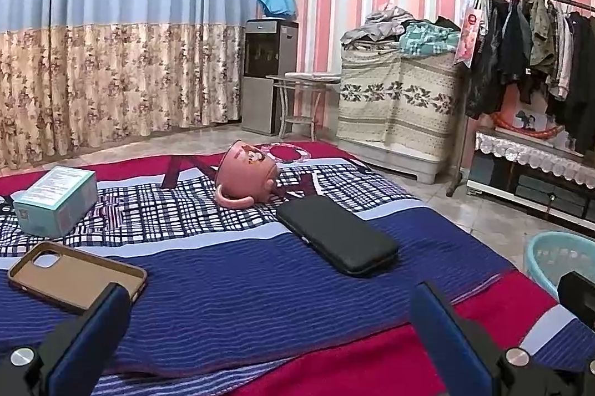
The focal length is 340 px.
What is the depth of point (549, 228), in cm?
150.9
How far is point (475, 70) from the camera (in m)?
1.600
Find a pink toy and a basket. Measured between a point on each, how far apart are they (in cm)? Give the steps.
Pink toy: pixel (248, 173), depth ≈ 45.2 cm
Basket: pixel (550, 253), depth ≈ 42.2 cm
Gap across the image ≈ 51.5 cm
Depth gap = 45.2 - 42.2 = 3.0 cm
Straight-line distance = √(gap across the image² + depth gap²) = √(51.5² + 3.0²) = 51.6 cm
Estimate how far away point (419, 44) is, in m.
1.773
